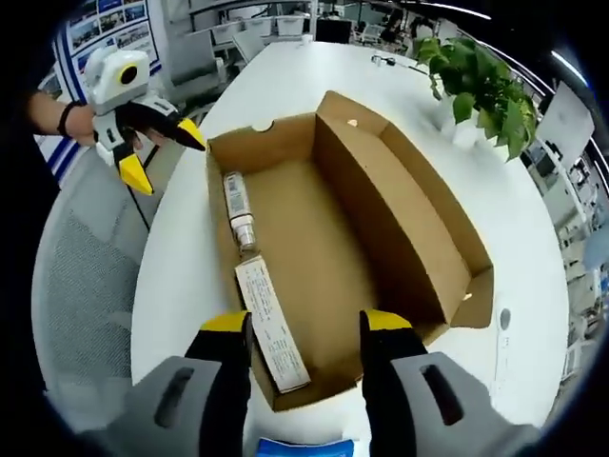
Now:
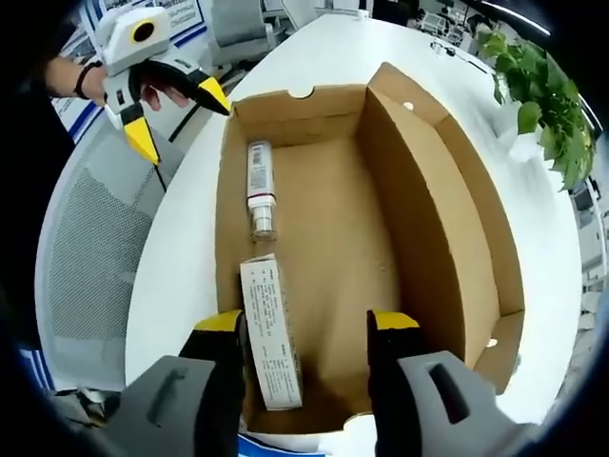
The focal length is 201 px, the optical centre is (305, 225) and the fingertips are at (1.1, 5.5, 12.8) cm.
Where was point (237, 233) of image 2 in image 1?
[231, 247]
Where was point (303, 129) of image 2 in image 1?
[267, 156]
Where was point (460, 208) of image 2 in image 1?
[408, 200]
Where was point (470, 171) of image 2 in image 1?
[415, 167]
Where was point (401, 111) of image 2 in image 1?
[346, 130]
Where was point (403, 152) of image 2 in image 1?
[352, 164]
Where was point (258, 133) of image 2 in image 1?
[230, 165]
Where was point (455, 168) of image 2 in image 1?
[401, 167]
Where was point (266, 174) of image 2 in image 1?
[243, 198]
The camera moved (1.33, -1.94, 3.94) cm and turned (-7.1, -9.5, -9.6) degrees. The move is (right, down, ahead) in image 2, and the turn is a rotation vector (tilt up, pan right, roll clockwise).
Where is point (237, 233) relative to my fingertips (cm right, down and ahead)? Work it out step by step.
In image 1: (231, 247)
Lens distortion: too large to triangulate
Depth ≈ 15.9 cm
Right of the camera ≈ -5.6 cm
Down from the camera ≈ 0.7 cm
Offset = (right, down, depth) − fingertips = (-5.6, 0.7, 15.9) − (1.1, 5.5, 12.8) = (-6.7, -4.8, 3.1) cm
Between the fingers? no
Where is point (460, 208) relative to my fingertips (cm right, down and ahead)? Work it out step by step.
In image 1: (408, 200)
Lens distortion: too large to triangulate
Depth ≈ 15.1 cm
Right of the camera ≈ 14.9 cm
Down from the camera ≈ -1.7 cm
Offset = (right, down, depth) − fingertips = (14.9, -1.7, 15.1) − (1.1, 5.5, 12.8) = (13.8, -7.2, 2.3) cm
Between the fingers? no
